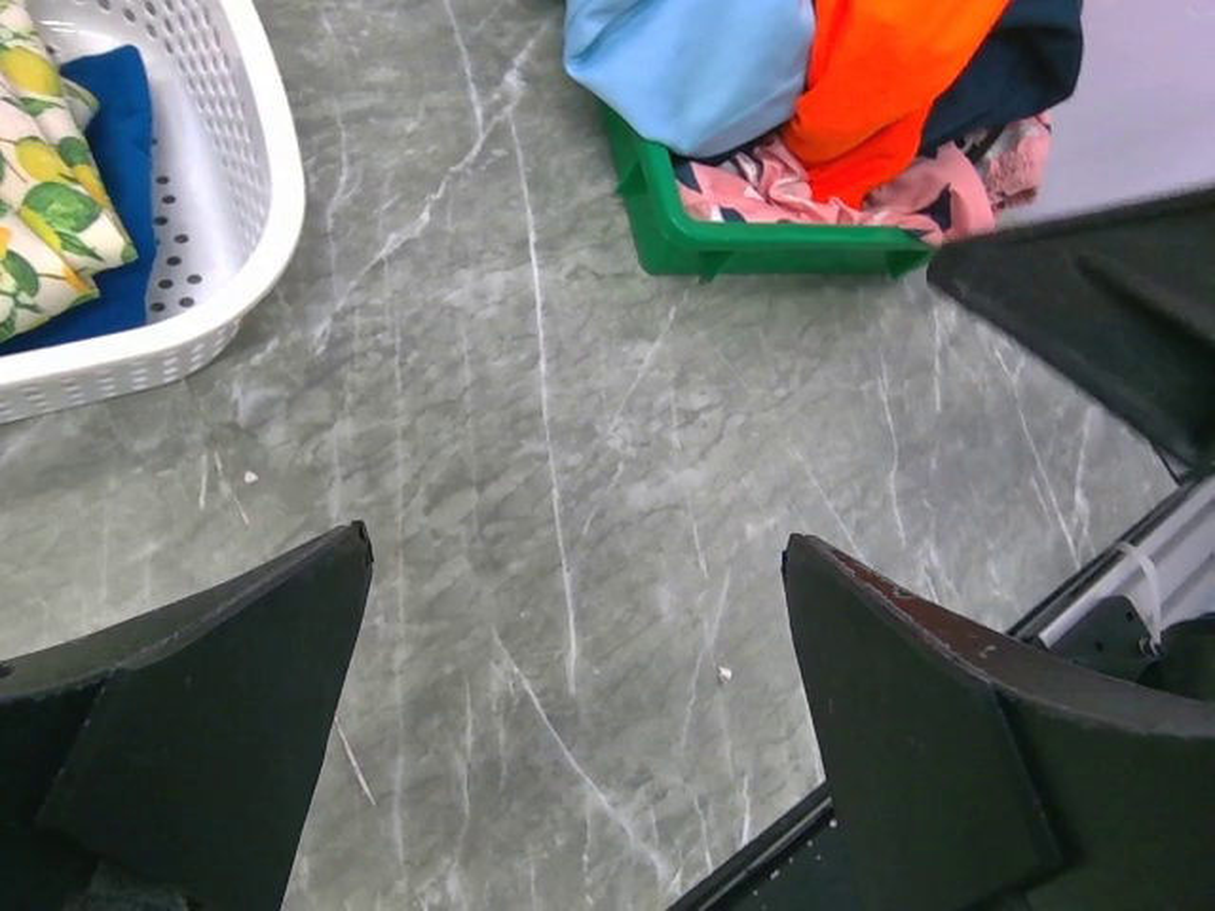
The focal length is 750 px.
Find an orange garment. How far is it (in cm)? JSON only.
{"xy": [887, 57], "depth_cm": 35.1}
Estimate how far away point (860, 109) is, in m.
0.371
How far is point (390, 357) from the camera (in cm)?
36.4
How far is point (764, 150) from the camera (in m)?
0.432
